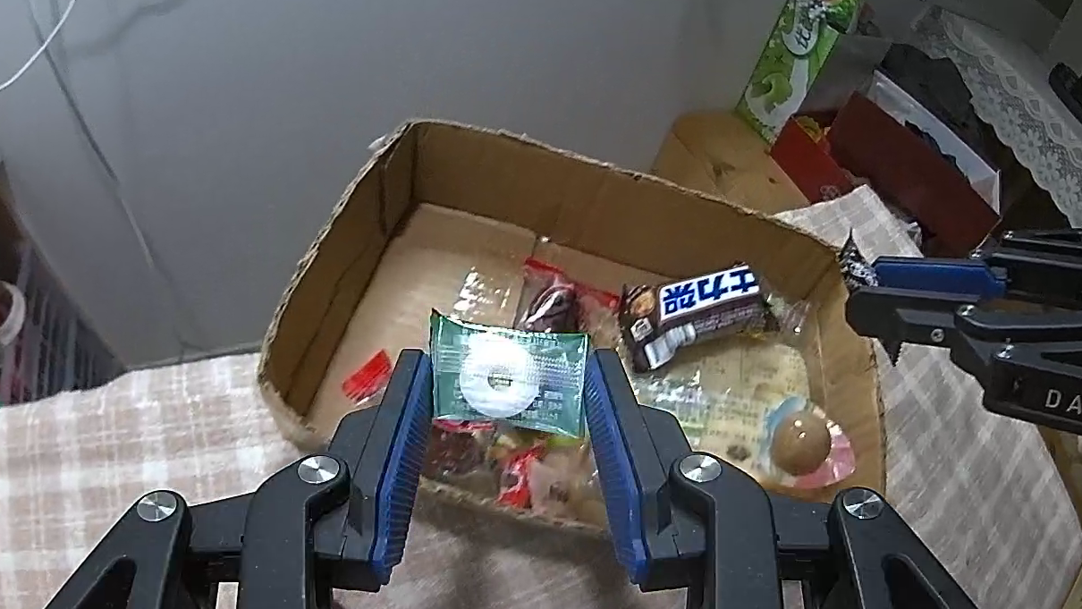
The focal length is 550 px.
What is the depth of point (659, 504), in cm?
6.9
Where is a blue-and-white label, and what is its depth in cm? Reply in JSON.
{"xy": [731, 284], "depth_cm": 23.8}
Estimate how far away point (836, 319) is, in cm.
26.2
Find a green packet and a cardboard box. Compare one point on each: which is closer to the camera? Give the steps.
Green packet: pixel (492, 373), depth ~ 12.1 cm
Cardboard box: pixel (442, 215), depth ~ 31.4 cm
Compare the depths: 12.1 < 31.4
Closer to the camera: green packet
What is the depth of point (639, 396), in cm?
22.1
